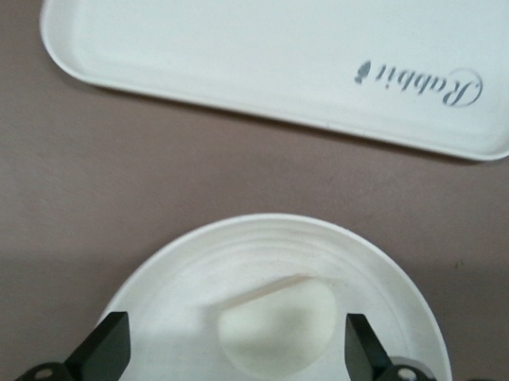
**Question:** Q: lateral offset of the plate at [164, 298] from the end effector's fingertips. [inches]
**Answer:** Just about 1.7 inches to the left.

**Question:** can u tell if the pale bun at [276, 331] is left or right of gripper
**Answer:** For the pale bun at [276, 331], it's right.

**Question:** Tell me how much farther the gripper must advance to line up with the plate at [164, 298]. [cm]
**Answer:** 4.0 centimeters along the approach axis.

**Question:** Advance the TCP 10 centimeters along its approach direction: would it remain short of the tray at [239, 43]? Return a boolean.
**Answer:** False

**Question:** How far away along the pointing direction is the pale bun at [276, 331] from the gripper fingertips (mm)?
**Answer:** Looks like 22 millimeters.

